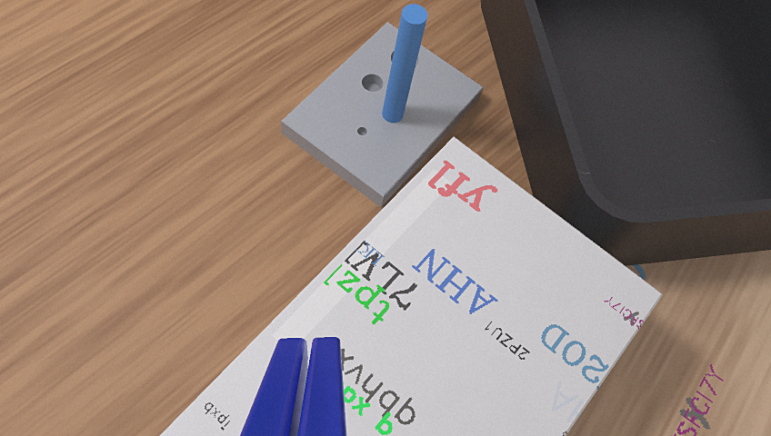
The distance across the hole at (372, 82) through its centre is 1 centimetre.
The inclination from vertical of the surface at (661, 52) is 90 deg.
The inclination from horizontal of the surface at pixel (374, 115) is 0 deg.
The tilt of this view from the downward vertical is 27 deg.
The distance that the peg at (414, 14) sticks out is 6 centimetres.
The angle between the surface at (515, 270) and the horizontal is 0 deg.
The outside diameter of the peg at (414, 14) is 1 centimetre.
